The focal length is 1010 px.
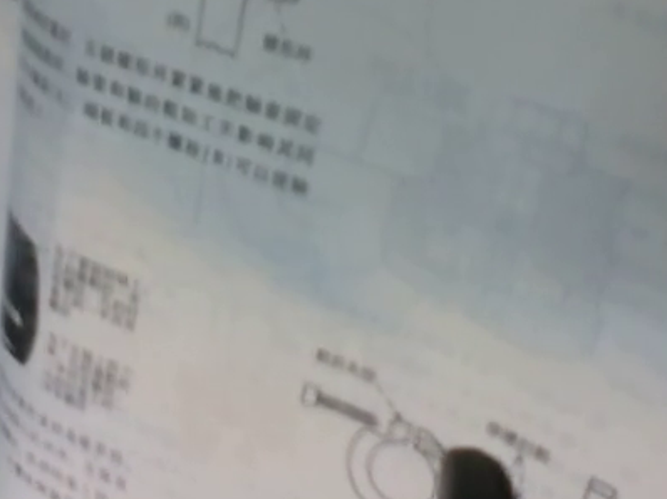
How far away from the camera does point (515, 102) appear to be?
5.34 inches

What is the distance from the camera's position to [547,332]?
0.14 meters

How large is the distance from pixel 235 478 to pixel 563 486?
0.06m

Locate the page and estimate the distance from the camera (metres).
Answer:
[448, 161], 0.142 metres

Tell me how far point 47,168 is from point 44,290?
23 mm

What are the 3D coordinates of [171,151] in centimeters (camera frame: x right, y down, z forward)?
(-2.6, -1.6, 16.3)

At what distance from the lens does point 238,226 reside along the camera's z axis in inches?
6.38

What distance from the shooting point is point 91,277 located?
17.8 centimetres

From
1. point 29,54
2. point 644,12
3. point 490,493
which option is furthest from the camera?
point 29,54

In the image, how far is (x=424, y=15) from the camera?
13.8 centimetres

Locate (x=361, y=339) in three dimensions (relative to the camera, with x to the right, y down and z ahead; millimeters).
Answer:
(4, 14, 157)

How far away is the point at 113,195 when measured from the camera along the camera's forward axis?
0.17 meters

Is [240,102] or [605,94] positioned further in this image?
[240,102]

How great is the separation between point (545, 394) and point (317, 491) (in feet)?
0.15

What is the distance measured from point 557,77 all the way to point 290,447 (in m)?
0.08

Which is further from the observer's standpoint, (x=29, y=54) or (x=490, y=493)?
(x=29, y=54)

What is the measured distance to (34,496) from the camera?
0.666 feet

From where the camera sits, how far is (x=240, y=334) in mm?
168
